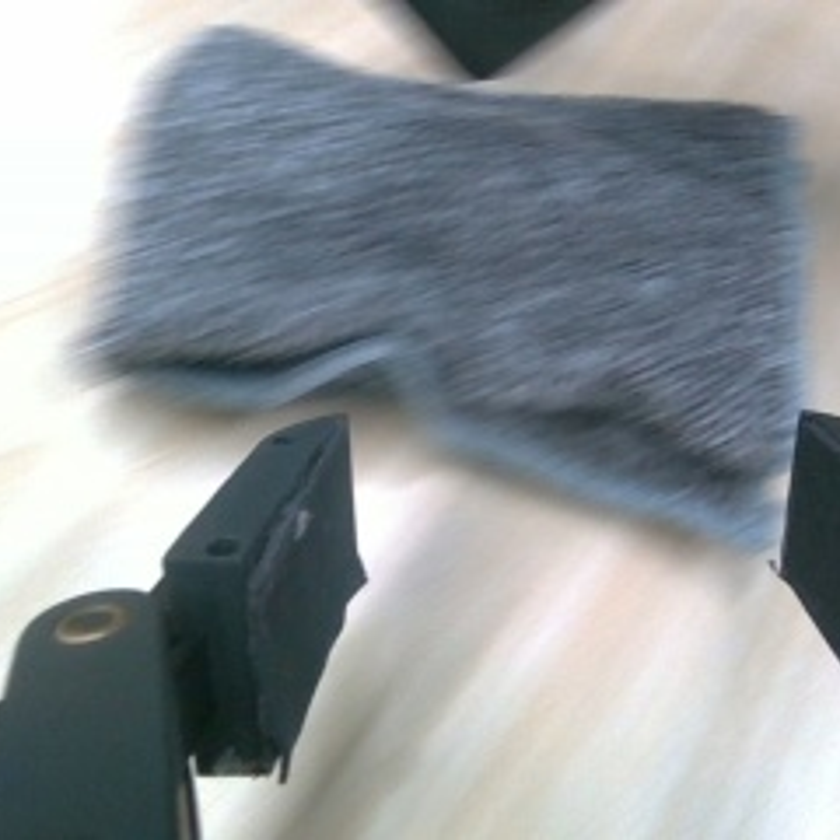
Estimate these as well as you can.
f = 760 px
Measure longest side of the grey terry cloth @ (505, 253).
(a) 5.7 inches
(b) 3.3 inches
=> (a)
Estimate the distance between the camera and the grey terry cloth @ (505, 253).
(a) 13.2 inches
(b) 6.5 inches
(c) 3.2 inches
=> (b)
